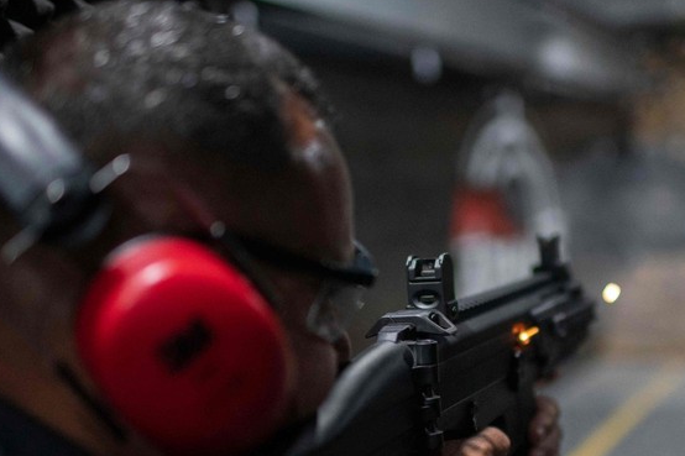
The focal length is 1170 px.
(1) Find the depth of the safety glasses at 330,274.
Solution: 678 mm
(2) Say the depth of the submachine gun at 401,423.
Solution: 816 mm
